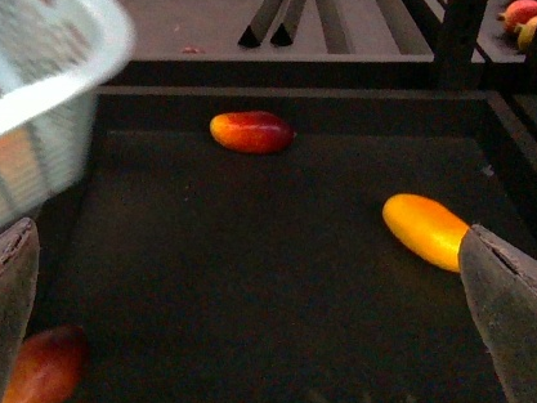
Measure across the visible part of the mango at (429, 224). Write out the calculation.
Actual span ~ 6.3 cm
Edge pixels: (412, 251), (442, 206)
Apparent span = sqrt((442 - 412)**2 + (251 - 206)**2) = 54 px
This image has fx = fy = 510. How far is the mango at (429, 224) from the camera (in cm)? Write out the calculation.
Depth = focal length * actual span / apparent span = 510 * 6.3 / 54 = 59.5 cm
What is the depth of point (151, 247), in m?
0.634
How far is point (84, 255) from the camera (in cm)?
62.2
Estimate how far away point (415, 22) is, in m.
1.084
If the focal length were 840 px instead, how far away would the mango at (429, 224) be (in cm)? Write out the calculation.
Depth = focal length * actual span / apparent span = 840 * 6.3 / 54 = 98.0 cm
